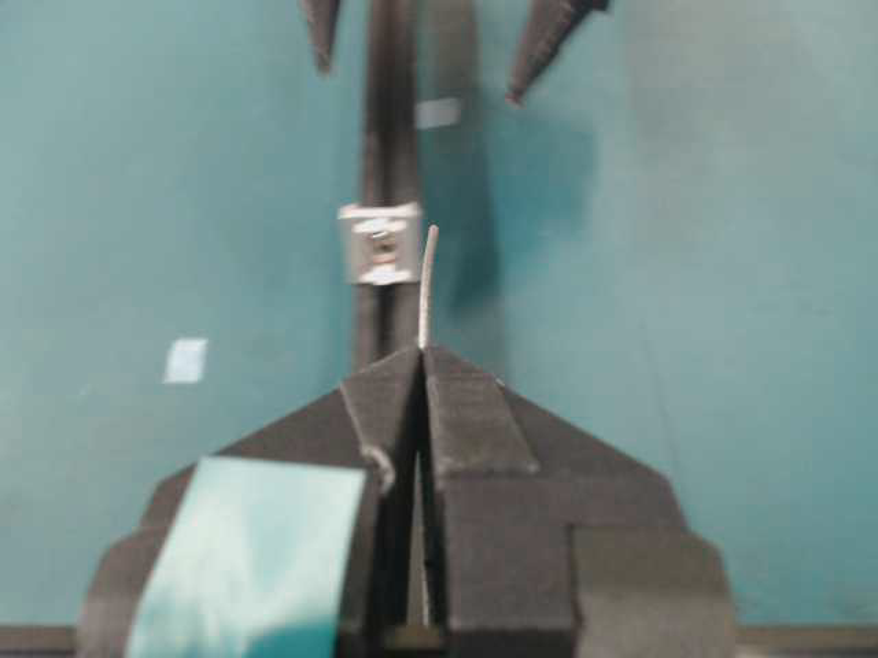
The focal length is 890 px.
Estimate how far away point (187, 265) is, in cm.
31.2
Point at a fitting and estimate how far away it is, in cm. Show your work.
Position in the image: (380, 246)
Endpoints: (345, 245), (419, 244)
Apparent size = √((419 − 345)² + (245 − 244)²) = 74 px
Real size ≈ 2.0 cm
Depth = focal length × real size / apparent size = 890 × 2.0 / 74 = 24.1 cm
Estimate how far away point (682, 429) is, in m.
0.268
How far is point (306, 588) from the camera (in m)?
0.078
